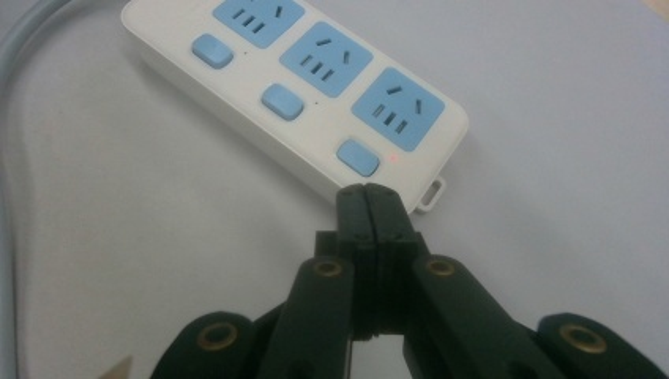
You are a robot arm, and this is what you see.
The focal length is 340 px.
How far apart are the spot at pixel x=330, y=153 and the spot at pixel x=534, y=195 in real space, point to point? roughly 11.8 cm
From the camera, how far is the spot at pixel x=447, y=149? roughly 15.5 cm
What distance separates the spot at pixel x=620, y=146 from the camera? roughly 20.2 cm
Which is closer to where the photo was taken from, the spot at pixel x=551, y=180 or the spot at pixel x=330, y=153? the spot at pixel x=330, y=153
